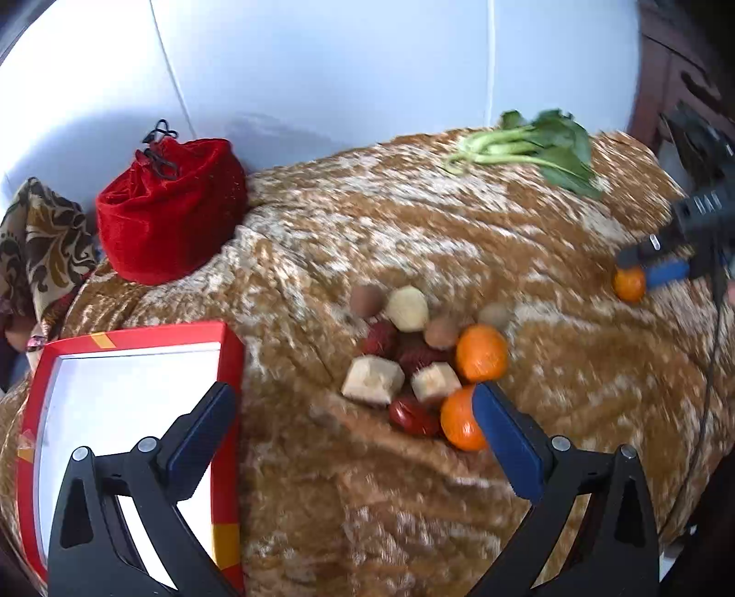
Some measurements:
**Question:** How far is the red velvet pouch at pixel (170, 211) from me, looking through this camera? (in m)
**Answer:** Around 0.185 metres

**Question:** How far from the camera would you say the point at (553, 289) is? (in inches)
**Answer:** Around 6.9 inches

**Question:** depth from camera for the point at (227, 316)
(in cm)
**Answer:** Around 18.9 centimetres

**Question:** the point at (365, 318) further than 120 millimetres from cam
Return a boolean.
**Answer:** True

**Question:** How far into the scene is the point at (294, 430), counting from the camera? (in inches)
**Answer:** Around 5.5 inches

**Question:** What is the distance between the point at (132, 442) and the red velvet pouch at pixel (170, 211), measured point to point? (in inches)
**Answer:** Around 6.9 inches

